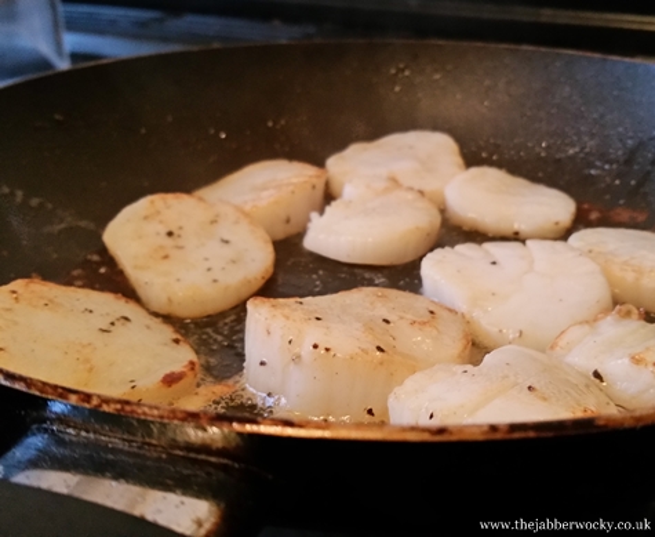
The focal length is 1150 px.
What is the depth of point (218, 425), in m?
0.18
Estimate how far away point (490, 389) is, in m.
0.22
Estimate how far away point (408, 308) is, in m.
0.27
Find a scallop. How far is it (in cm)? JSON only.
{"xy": [497, 392], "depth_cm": 22.2}
